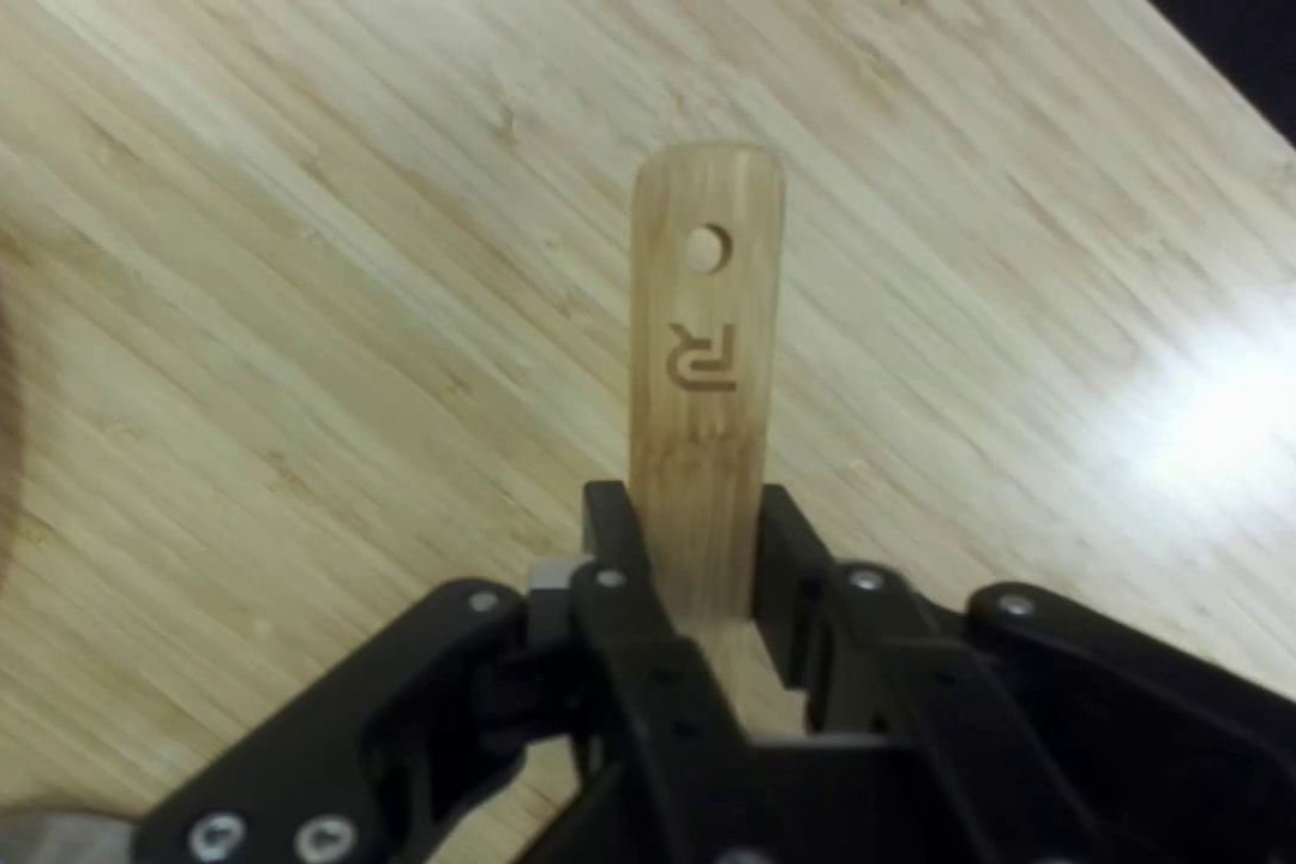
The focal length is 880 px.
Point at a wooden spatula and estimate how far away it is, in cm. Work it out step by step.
Position in the image: (708, 202)
Opposite edges: (632, 418), (766, 420)
Size in the image = √((766 − 632)² + (420 − 418)²) = 134 px
Real size ≈ 2.2 cm
Depth = focal length × real size ÷ size in the image = 880 × 2.2 ÷ 134 = 14.4 cm
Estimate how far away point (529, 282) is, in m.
0.21
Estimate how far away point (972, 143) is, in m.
0.20
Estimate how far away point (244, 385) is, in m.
0.22
